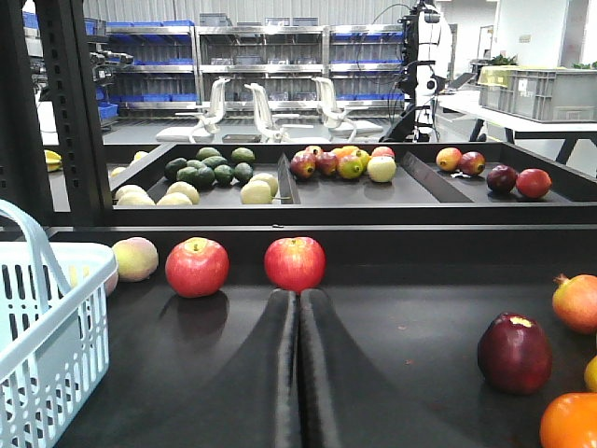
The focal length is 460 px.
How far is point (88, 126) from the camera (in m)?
0.834
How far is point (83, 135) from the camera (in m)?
0.821
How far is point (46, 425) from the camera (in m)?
0.430
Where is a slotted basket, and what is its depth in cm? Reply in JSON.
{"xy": [54, 358], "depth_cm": 43.3}
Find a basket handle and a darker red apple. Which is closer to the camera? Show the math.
Basket handle: pixel (38, 243), depth ≈ 39.4 cm
Darker red apple: pixel (198, 265), depth ≈ 70.0 cm
Depths: 39.4 < 70.0
Answer: basket handle
